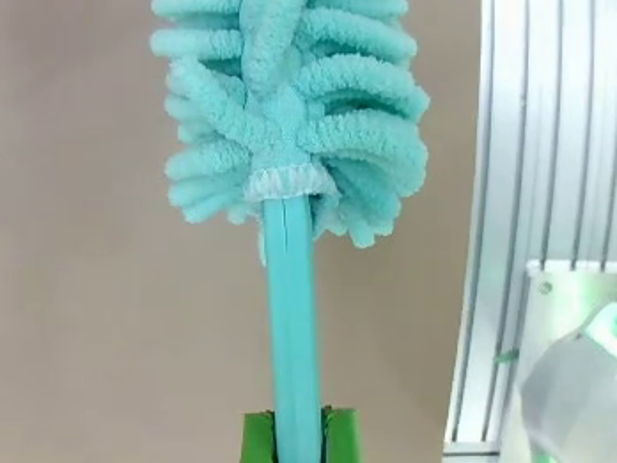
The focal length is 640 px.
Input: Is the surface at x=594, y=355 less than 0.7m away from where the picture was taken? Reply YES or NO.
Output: YES
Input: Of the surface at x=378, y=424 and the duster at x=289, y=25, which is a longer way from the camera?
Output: surface at x=378, y=424
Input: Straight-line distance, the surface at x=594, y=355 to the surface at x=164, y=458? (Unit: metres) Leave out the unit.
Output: 0.359
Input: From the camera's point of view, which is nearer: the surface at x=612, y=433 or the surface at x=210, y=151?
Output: surface at x=210, y=151
